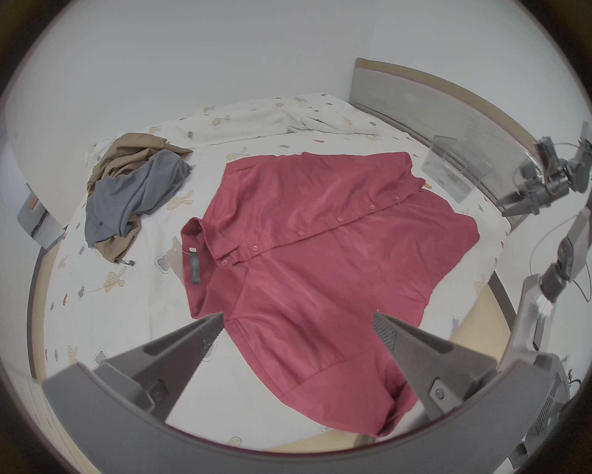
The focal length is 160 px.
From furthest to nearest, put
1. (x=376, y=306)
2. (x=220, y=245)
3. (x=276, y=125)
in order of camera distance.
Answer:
(x=276, y=125)
(x=220, y=245)
(x=376, y=306)

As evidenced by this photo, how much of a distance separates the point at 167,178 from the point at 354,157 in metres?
0.546

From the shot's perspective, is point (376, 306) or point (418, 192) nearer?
point (376, 306)

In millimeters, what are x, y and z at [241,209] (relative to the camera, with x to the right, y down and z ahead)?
(-114, -58, 322)

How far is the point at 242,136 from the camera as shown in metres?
0.572

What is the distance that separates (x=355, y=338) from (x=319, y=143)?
610 millimetres

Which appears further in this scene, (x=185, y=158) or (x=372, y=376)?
(x=185, y=158)

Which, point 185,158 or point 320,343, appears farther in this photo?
point 185,158

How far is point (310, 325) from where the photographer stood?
0.206 m

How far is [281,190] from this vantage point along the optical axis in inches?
13.69

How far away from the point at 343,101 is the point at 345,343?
112.3 cm

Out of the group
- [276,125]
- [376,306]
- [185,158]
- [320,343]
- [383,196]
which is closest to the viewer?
[320,343]

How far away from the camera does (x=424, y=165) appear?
483 millimetres

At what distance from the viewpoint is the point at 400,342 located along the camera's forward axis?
59mm

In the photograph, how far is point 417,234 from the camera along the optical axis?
29.9cm

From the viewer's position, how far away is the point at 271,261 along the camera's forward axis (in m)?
0.259

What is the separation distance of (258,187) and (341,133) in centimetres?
53.8

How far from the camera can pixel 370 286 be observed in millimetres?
241

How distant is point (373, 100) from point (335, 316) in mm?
1450

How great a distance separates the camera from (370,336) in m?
0.182

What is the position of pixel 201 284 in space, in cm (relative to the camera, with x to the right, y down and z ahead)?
(-13.8, 6.9, 20.8)

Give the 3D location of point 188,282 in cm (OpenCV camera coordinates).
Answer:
(-15.3, 6.4, 19.7)

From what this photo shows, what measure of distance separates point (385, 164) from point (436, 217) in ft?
0.700
